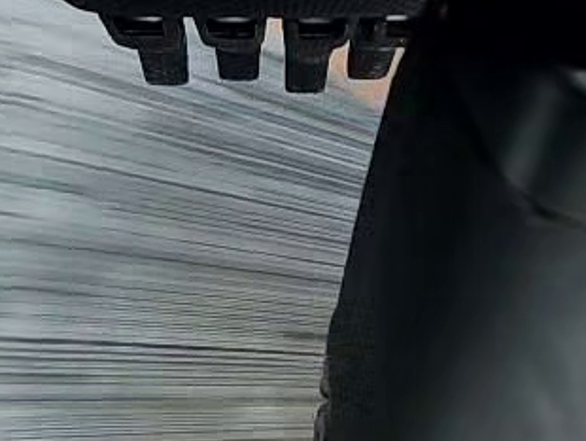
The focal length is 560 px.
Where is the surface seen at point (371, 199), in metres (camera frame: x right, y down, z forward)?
(0.009, -0.003, 0.066)

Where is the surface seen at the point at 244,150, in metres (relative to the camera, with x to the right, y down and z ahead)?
(-0.059, -0.089, 0.701)

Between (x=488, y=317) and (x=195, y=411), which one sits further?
(x=195, y=411)

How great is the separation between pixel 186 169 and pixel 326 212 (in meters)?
0.213

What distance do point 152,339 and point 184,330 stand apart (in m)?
0.039

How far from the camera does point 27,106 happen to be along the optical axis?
55.7 cm

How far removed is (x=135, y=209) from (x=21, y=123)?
14.5cm

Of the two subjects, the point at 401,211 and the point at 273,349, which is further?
the point at 273,349

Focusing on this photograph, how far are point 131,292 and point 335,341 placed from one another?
0.579 m

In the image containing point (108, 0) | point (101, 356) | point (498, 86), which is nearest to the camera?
point (498, 86)

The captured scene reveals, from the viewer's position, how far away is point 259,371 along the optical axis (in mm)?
718

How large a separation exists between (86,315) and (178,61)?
1.665 ft

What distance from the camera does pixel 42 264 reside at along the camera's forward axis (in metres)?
0.571

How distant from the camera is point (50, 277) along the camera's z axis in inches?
22.65

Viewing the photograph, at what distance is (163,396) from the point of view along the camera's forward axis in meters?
0.647

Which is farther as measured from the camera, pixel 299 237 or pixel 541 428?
pixel 299 237

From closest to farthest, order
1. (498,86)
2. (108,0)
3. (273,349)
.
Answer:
(498,86), (108,0), (273,349)

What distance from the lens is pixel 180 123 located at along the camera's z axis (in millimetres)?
652

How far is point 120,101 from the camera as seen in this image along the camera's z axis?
61.1cm

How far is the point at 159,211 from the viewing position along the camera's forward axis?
640 mm

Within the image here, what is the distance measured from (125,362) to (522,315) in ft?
2.039

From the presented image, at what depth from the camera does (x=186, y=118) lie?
0.655 meters

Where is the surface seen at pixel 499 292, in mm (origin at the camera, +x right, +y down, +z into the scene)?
(19, 6, 52)
